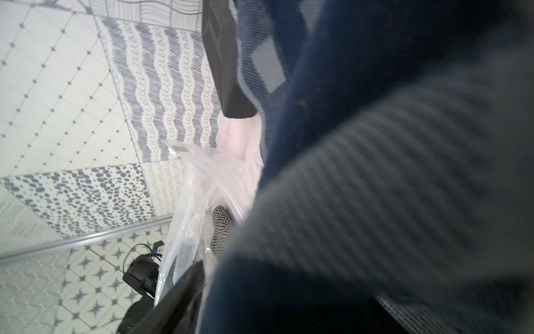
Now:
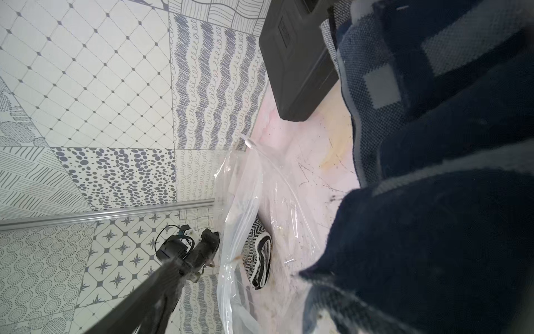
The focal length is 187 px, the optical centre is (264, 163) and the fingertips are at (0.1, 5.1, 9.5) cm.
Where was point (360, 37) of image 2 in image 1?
[246, 10]
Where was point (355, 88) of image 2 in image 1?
[246, 71]
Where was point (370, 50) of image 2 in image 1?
[255, 22]
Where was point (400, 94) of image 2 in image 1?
[283, 71]
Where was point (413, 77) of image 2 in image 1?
[290, 47]
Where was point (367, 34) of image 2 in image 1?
[253, 5]
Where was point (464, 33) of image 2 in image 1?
out of view
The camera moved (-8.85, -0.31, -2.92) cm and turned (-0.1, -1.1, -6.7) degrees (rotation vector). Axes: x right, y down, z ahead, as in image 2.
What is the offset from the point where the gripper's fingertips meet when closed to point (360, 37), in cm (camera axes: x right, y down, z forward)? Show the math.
In image 1: (246, 10)
Lens distortion: small
With the camera's turn undone = (246, 10) rotated by (0.1, 1.1, 6.7) degrees = (268, 9)
Shift in x = 268 - 360 = -92 px
Pixels from centre = 268 - 264 = 4 px
Depth = (focal length * move right - pixels from centre * move ahead) / shift = (187 * (-8.85) - 4 * (-2.92)) / (-92) = (-1654.95 - (-11.68)) / (-92) = -1643.27 / (-92) = 17.9 cm
Right of the camera: about 9.2 cm
Down from the camera: about -11.3 cm
Offset = (right, down, depth) - fingertips = (9.2, -11.3, 17.9) - (0.1, 5.1, 9.5) = (9.1, -16.4, 8.4) cm
Between the fingers? no
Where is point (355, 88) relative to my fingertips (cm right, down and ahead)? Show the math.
In image 1: (246, 71)
Lens distortion: small
With the camera's turn undone = (246, 71) rotated by (0.1, 1.1, 6.7) degrees = (260, 69)
Shift in x = 260 - 355 = -95 px
Pixels from centre = 260 - 264 = -4 px
Depth = (focal length * move right - pixels from centre * move ahead) / shift = (187 * (-8.85) - (-4) * (-2.92)) / (-95) = (-1654.95 - 11.68) / (-95) = -1666.63 / (-95) = 17.5 cm
Right of the camera: about 8.5 cm
Down from the camera: about -6.6 cm
Offset = (right, down, depth) - fingertips = (8.5, -6.6, 17.5) - (0.1, 5.1, 9.5) = (8.4, -11.7, 8.0) cm
Between the fingers? no
